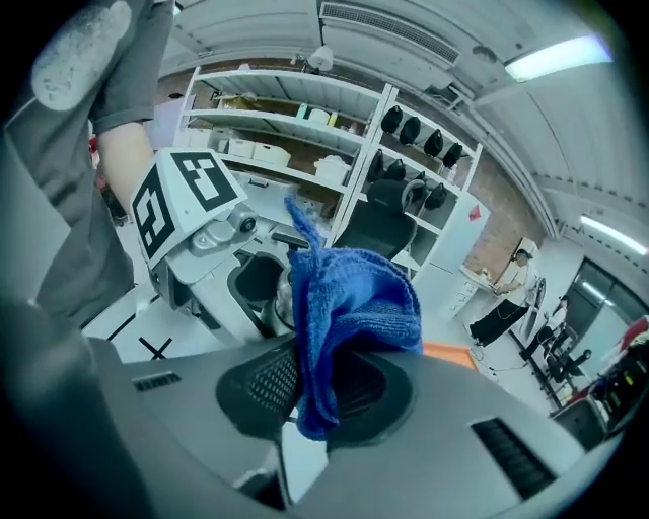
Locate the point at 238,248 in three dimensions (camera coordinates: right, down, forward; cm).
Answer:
(-8.2, -0.9, 13.9)

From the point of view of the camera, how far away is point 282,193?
3.990 ft

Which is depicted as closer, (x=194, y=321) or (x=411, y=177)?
(x=194, y=321)

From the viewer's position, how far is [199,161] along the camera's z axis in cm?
9.5

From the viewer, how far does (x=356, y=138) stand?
102.3 centimetres

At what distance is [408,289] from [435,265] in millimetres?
1785

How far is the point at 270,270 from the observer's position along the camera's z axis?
0.172m

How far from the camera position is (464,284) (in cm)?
158.8

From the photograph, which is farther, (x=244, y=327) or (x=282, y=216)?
(x=282, y=216)

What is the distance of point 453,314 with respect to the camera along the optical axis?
183.2 cm

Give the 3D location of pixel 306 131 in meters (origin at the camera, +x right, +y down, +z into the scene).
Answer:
(-0.151, -1.164, 1.179)

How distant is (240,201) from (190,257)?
0.230 feet

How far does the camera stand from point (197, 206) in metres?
0.085

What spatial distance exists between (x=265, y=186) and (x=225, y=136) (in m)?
0.680

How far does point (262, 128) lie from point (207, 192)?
6.760 ft

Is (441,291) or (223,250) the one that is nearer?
(223,250)

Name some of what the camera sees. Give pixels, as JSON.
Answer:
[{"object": "blue cloth", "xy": [350, 299]}]

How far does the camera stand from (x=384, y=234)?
549mm
